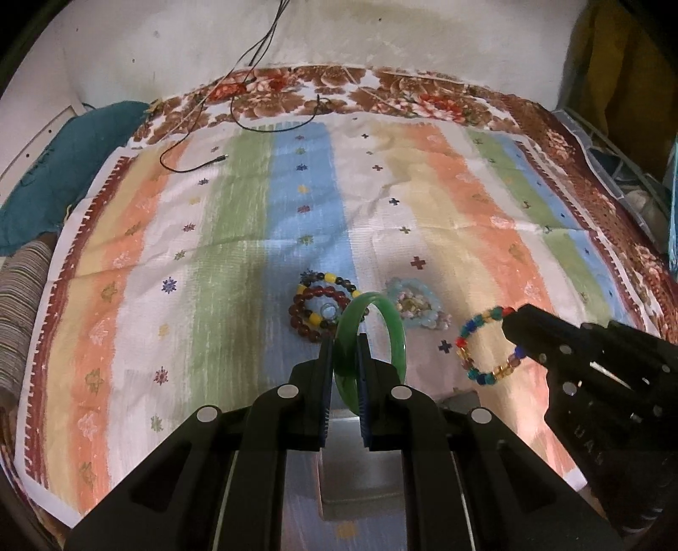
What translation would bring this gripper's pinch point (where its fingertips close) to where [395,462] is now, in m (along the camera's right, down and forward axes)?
(0.050, 0.141, 0.072)

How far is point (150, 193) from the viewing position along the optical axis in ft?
1.280

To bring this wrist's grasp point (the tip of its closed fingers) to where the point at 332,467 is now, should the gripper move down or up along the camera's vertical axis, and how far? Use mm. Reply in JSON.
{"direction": "down", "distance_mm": 140}

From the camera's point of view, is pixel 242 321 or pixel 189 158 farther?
pixel 189 158

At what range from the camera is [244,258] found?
12.70 inches

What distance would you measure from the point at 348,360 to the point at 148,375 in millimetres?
264

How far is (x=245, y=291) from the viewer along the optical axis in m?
0.297

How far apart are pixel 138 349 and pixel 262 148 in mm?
429

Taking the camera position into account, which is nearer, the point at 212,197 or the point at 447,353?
the point at 447,353

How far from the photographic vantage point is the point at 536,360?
10.0 cm

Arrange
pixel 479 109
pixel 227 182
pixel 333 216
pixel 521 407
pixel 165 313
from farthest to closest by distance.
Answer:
1. pixel 479 109
2. pixel 227 182
3. pixel 333 216
4. pixel 165 313
5. pixel 521 407

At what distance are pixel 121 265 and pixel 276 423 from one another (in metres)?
0.416

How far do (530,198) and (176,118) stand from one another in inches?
38.36

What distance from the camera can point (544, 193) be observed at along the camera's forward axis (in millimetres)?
487

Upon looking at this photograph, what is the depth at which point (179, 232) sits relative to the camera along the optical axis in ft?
1.121

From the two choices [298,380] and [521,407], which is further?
[521,407]

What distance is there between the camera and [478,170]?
0.489m

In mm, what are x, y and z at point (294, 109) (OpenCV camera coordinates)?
(-130, -453, 581)

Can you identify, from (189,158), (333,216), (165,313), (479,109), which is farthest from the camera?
(479,109)

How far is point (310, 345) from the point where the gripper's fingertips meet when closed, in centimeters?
14.8

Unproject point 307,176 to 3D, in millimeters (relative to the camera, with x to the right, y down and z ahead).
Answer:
(-61, -177, 421)

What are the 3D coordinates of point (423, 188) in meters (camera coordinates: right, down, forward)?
(0.137, -0.157, 0.413)

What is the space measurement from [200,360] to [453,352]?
282mm

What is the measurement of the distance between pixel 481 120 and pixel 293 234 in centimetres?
73.9

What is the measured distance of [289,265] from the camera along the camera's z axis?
323mm

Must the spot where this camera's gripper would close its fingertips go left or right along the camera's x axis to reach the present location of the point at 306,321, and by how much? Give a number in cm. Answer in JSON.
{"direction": "left", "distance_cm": 4.1}

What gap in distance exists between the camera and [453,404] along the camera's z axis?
0.234 m
